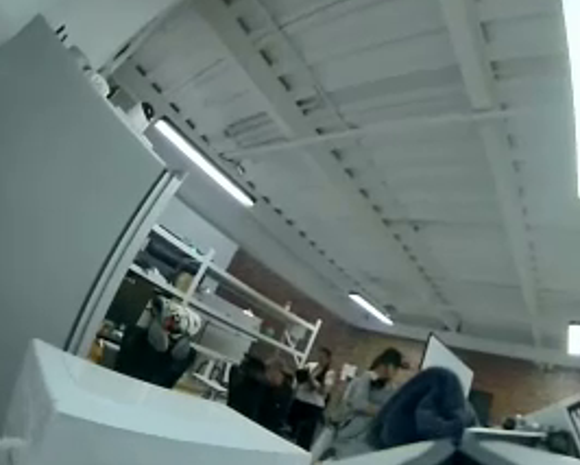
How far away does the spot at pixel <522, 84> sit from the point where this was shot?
Approximately 1.41 m.
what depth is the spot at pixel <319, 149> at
2.77 m from the camera.
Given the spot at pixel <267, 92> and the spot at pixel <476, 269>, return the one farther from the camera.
The spot at pixel <476, 269>.
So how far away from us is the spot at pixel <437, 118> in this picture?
Maybe 1.70 m.
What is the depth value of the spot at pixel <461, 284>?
3.66 m, roughly.
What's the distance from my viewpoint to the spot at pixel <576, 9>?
It's 0.73 m away.
